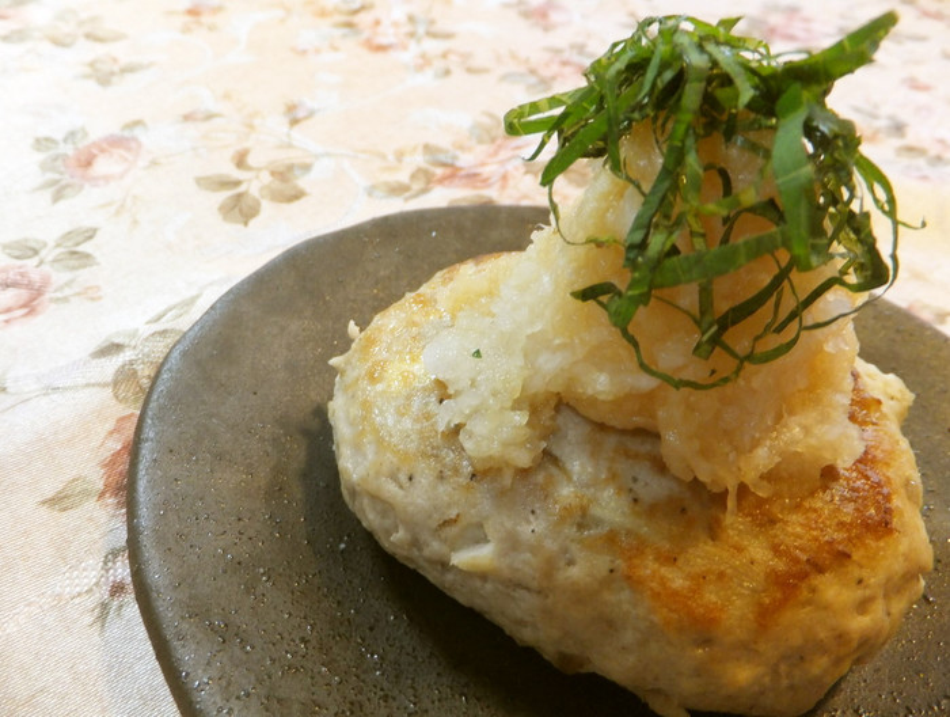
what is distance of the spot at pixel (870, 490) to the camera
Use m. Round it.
0.17 m
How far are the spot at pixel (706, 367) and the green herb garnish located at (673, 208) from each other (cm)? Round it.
2 cm
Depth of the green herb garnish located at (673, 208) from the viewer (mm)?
152 mm
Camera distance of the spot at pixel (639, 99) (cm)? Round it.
15 cm
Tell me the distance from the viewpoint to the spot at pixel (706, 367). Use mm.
158 mm
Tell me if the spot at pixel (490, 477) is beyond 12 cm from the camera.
Yes
